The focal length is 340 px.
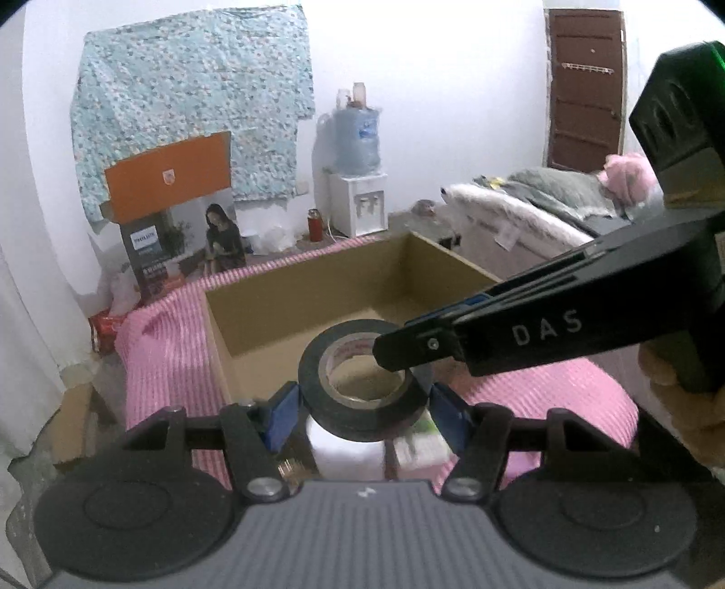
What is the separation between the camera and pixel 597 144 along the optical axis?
213.3 centimetres

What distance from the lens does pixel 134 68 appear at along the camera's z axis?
3.525 ft

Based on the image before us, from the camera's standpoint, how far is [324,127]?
68.90 inches

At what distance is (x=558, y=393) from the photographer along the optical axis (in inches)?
13.89

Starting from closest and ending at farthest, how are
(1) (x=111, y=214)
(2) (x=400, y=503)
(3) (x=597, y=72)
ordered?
(2) (x=400, y=503), (1) (x=111, y=214), (3) (x=597, y=72)

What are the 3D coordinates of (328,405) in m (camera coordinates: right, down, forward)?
(-0.015, 0.040, 0.136)

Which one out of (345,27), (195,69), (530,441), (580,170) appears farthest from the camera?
(580,170)

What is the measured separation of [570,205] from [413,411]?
889 millimetres

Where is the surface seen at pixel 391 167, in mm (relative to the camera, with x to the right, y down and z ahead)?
(178, -929, 2081)

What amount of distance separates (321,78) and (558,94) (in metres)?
2.219

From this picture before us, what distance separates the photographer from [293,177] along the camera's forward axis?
182.7 centimetres

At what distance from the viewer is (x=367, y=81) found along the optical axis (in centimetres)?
170.3

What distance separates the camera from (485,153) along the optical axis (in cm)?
234.2

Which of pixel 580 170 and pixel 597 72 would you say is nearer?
pixel 597 72

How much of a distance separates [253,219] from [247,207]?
0.082 m

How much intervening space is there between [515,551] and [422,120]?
2372 mm

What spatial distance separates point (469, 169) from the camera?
2357mm

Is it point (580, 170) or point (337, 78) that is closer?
point (337, 78)

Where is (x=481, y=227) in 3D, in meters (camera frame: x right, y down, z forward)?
(0.307, -0.215, 0.836)

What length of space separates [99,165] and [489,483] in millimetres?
1984

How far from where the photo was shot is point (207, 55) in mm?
1236

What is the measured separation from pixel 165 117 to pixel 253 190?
2.210ft
